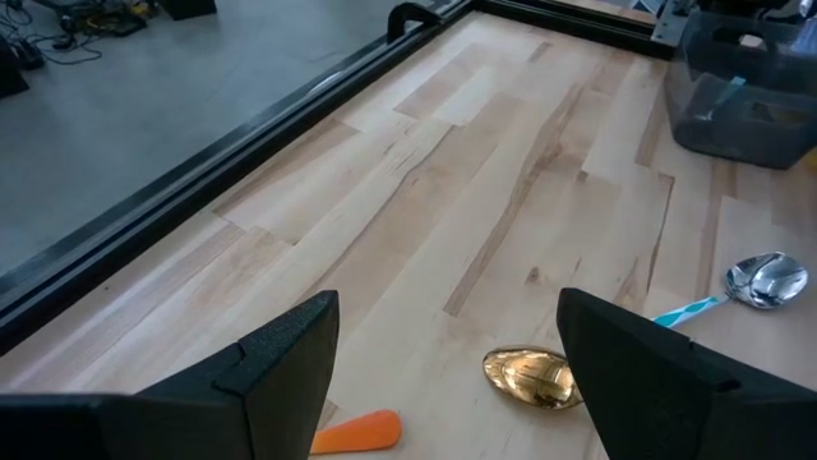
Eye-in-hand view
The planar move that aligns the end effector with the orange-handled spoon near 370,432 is four centimetres to the left and fourteen centimetres down.
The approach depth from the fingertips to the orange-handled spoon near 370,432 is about ten centimetres.
